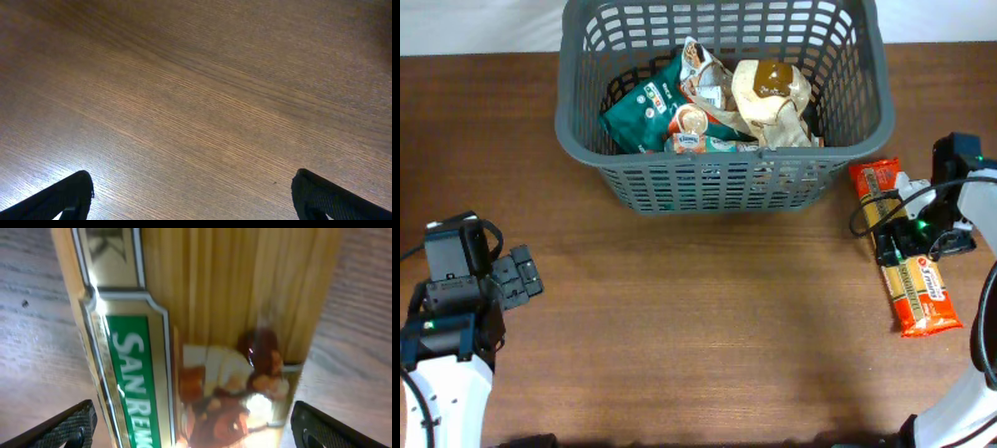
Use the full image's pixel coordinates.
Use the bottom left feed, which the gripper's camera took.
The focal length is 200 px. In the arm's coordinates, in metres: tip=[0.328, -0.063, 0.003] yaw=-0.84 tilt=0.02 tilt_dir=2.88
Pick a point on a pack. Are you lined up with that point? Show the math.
Pack: pixel (208, 332)
Where the gripper would land: (193, 410)
Offset right in the image ≈ 0.004 m
Offset up in the image ≈ 0.048 m
Image right, in the arm's axes = (cos(yaw), sin(yaw)) = (cos(-0.84), sin(-0.84)) = (0.667, -0.745)
Image up, in the arm's axes = (-sin(yaw), cos(yaw)) = (0.745, 0.667)
Move = offset right × image right + offset up × image up = 0.004 × (0.667, -0.745) + 0.048 × (0.745, 0.667) = (0.038, 0.029) m
New position = tip + move = (0.328, -0.063) + (0.038, 0.029) = (0.366, -0.034) m
Distance to move = √(0.038² + 0.029²) = 0.048 m
Lined up (within 0.02 m)? 0.048 ≥ 0.02, so no
